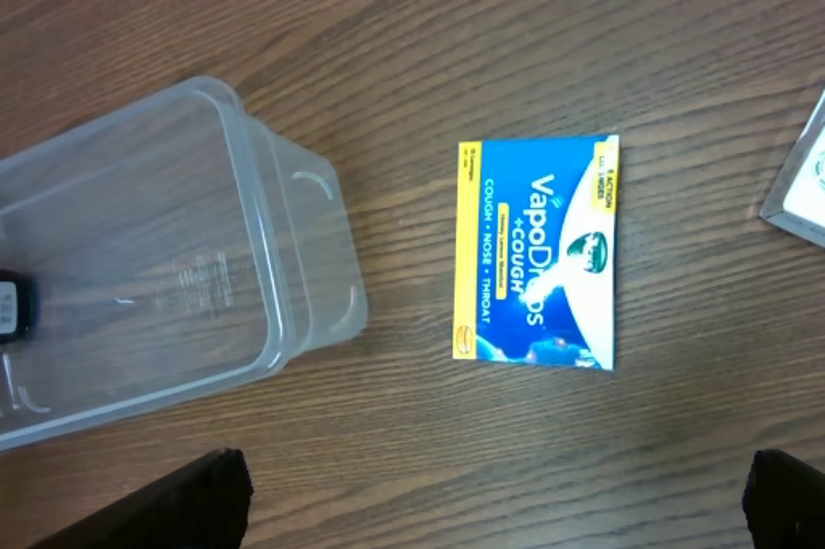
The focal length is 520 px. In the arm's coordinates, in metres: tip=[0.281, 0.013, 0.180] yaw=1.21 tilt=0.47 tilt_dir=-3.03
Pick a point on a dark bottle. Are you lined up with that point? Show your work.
Dark bottle: at (5, 287)
Going straight down, the gripper lands at: (568, 356)
Gap right in the image ≈ -0.390 m
Gap up in the image ≈ 0.030 m
Image right, in the arm's axes = (cos(yaw), sin(yaw)) = (cos(1.21), sin(1.21)) = (0.353, 0.936)
Image up, in the arm's axes = (-sin(yaw), cos(yaw)) = (-0.936, 0.353)
Move = gap right × image right + gap up × image up = -0.390 × (0.353, 0.936) + 0.030 × (-0.936, 0.353) = (-0.166, -0.354) m
Goal = tip + move = (0.281, 0.013) + (-0.166, -0.354) = (0.115, -0.341) m
Length of the move = √((-0.166)² + (-0.354)²) = 0.391 m
Lined up (within 0.02 m)? 0.391 ≥ 0.02, so no
